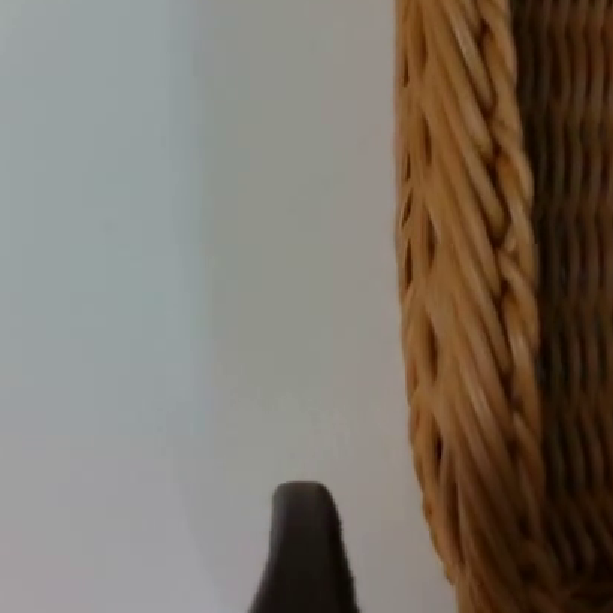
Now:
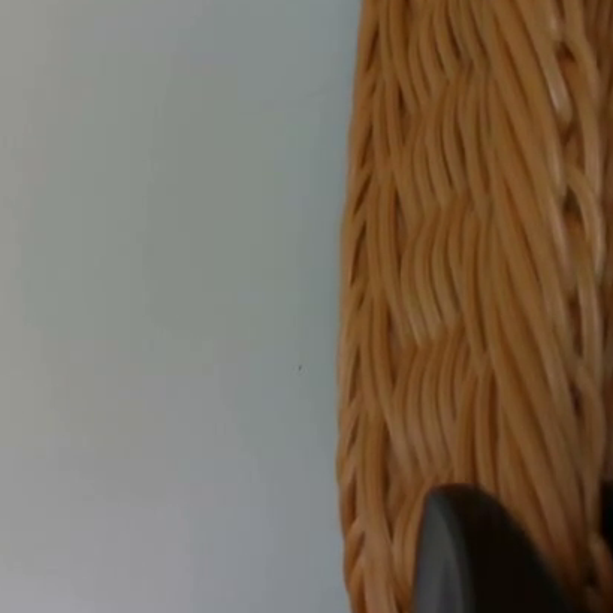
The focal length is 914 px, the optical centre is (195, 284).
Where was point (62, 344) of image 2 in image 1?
[85, 297]
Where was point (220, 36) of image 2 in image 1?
out of view
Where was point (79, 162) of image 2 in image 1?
[72, 45]
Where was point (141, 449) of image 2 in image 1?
[220, 414]
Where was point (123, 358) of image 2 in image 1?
[175, 298]
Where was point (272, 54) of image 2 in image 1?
out of view
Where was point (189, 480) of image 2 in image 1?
[295, 444]
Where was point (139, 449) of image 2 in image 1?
[217, 415]
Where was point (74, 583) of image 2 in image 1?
[151, 603]
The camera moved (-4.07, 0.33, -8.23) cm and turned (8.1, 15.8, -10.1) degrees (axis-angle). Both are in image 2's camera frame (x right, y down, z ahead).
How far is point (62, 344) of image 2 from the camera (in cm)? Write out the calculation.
Same point in image 1: (85, 297)
Lens distortion: small
With the camera's turn undone = (85, 297) rotated by (-8.1, -15.8, 10.1) degrees = (-201, 389)
Disparity in x = -201 − 62 = -263 px
Pixels from centre = -201 − 195 = -396 px
Depth = (focal length × move right − pixels from centre × move ahead) / disparity = (914 × (-4.07) − (-396) × (-8.23)) / (-263) = (-3719.98 − 3259.08) / (-263) = -6979.06 / (-263) = 26.5 cm
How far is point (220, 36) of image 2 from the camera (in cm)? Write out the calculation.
Same point in image 1: out of view, so can't triangulate
Depth by eye ≈ 31.9 cm
